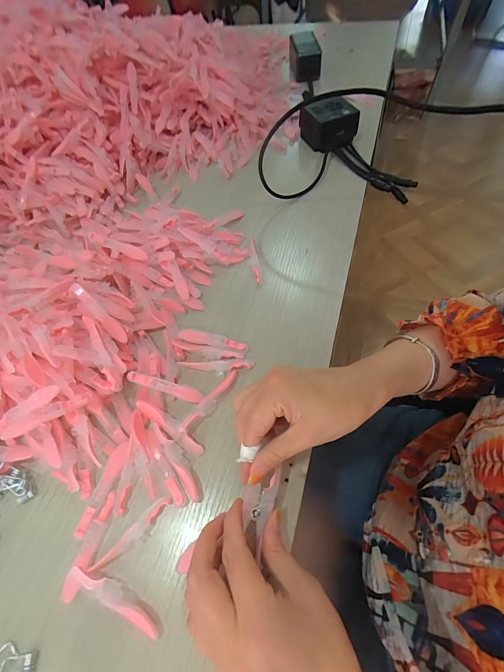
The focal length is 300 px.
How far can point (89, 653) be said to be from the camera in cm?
22.1

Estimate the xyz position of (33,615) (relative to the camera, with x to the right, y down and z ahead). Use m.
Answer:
(-0.169, 0.215, 0.235)

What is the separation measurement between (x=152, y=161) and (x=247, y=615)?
0.637 m

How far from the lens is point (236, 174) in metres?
0.507

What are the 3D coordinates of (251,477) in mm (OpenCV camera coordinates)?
(0, 107, 230)

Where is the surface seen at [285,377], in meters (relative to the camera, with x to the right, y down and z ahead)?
(0.026, 0.032, 0.236)

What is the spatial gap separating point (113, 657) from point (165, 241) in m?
0.391

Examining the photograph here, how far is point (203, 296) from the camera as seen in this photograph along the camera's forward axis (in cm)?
38.1

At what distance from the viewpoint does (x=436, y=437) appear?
0.360 metres

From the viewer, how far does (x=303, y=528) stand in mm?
438

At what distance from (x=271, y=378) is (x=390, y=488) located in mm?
233

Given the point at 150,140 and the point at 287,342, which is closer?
the point at 287,342

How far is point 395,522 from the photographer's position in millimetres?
329

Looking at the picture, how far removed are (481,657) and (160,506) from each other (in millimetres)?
238

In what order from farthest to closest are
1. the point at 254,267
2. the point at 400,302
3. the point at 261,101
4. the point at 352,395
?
the point at 400,302
the point at 261,101
the point at 254,267
the point at 352,395

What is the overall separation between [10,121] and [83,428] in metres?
0.517

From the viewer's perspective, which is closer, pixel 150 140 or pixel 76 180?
pixel 76 180

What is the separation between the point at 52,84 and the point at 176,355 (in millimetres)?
509

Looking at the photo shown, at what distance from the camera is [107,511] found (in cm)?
26.2

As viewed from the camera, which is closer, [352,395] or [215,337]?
[352,395]

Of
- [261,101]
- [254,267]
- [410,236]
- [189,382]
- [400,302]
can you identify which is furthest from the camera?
[410,236]

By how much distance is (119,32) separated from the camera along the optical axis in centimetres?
51.0

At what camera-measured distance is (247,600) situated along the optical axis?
18.2 cm
